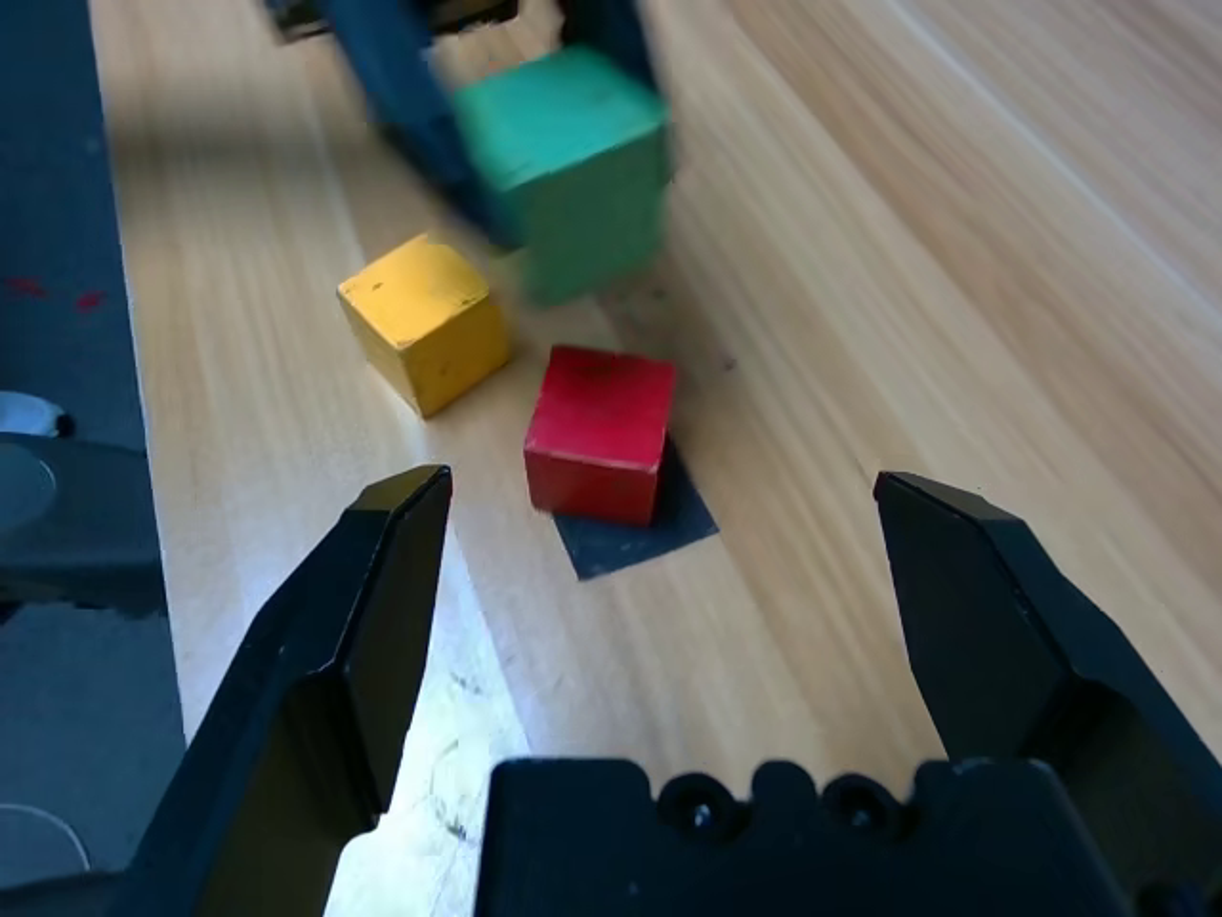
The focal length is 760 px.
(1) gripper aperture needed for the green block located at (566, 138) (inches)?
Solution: 1.7 inches
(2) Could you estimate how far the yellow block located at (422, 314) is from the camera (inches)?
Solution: 9.5 inches
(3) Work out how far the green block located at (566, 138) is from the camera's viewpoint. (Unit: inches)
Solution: 6.9 inches
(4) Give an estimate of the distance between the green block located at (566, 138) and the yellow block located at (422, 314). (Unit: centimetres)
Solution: 8.6 centimetres
